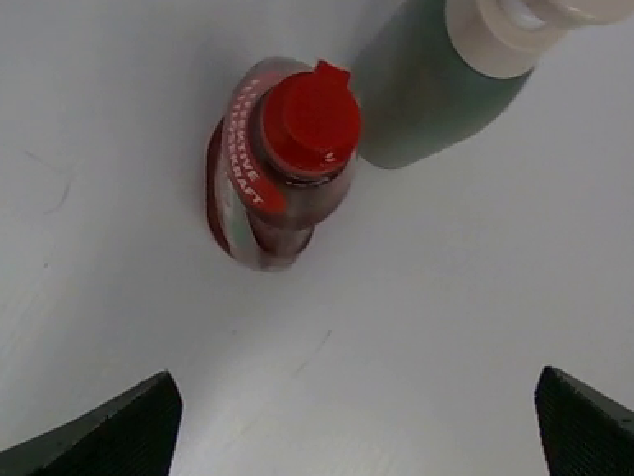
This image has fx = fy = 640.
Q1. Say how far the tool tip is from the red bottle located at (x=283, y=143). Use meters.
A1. 0.078m

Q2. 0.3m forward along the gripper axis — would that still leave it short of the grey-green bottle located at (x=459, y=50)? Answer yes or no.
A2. no

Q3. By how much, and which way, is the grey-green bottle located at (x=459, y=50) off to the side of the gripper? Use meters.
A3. right: 0.040m

